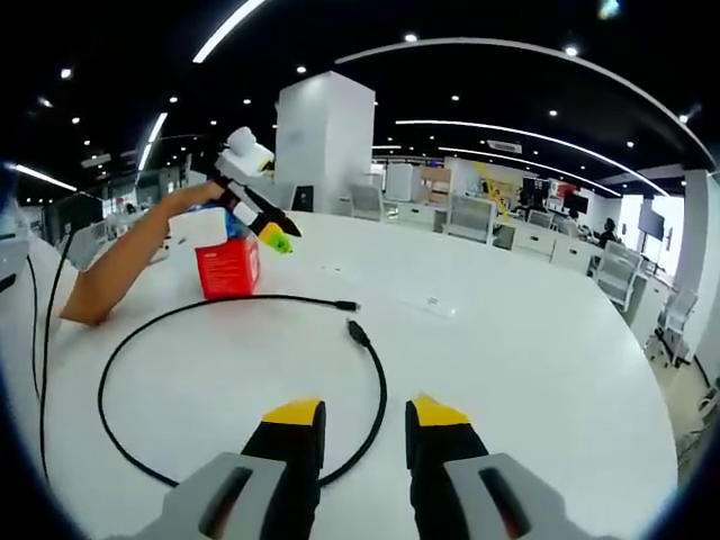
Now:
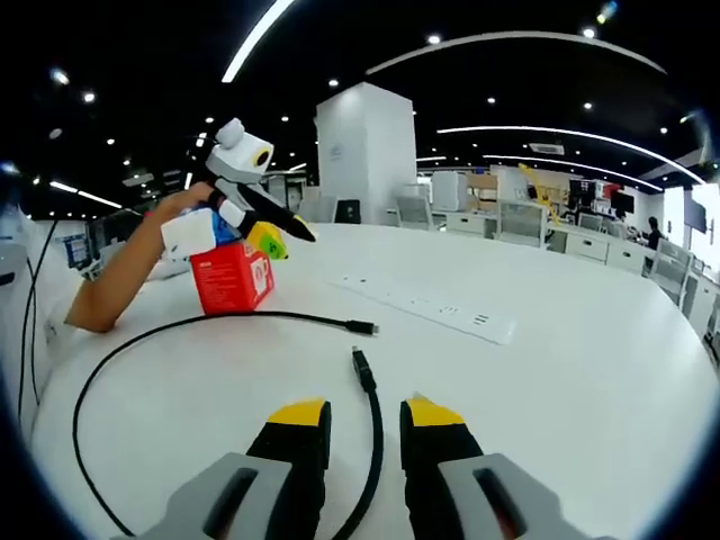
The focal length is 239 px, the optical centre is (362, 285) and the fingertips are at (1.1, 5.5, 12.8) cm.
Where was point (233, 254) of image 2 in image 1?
[239, 248]
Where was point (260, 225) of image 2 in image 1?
[272, 225]
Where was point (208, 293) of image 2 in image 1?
[211, 280]
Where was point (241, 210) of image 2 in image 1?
[253, 212]
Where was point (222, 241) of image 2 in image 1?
[231, 236]
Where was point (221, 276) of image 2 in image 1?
[224, 265]
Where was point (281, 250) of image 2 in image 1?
[288, 246]
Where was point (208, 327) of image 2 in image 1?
[210, 312]
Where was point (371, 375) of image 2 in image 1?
[365, 335]
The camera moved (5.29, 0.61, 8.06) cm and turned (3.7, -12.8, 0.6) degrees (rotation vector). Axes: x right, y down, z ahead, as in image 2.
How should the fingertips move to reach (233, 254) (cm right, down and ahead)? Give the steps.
Match in image 1: (239, 248)
Lens distortion: significant, but it mostly cancels in the depth
Without the rotation = (239, 248) rotated by (-3.7, 12.8, -0.6) degrees = (301, 267)
Parallax in x = 301 - 233 = 68 px
Pixels from centre = 301 - 362 = -61 px
Depth = (focal length * move right - pixels from centre * move ahead) / parallax = (239 * 5.29 - (-61) * 8.06) / 68 = (1264.31 - (-491.66)) / 68 = 1755.97 / 68 = 25.8 cm
Right of the camera: about -15.7 cm
Down from the camera: about -3.7 cm
From the fingertips = (right, down, depth) - fingertips = (-15.7, -3.7, 25.8) - (1.1, 5.5, 12.8) = (-16.8, -9.2, 13.0) cm
Would the fingertips close on that exact spot? no
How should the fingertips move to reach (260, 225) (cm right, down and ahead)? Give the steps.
Match in image 1: (272, 225)
Lens distortion: small
Without the rotation = (272, 225) rotated by (-3.7, 12.8, -0.6) degrees = (329, 245)
Parallax in x = 329 - 260 = 69 px
Pixels from centre = 329 - 362 = -33 px
Depth = (focal length * move right - pixels from centre * move ahead) / parallax = (239 * 5.29 - (-33) * 8.06) / 69 = (1264.31 - (-265.98)) / 69 = 1530.29 / 69 = 22.2 cm
Right of the camera: about -10.4 cm
Down from the camera: about -6.1 cm
From the fingertips = (right, down, depth) - fingertips = (-10.4, -6.1, 22.2) - (1.1, 5.5, 12.8) = (-11.5, -11.6, 9.4) cm
Would the fingertips close on that exact spot? no
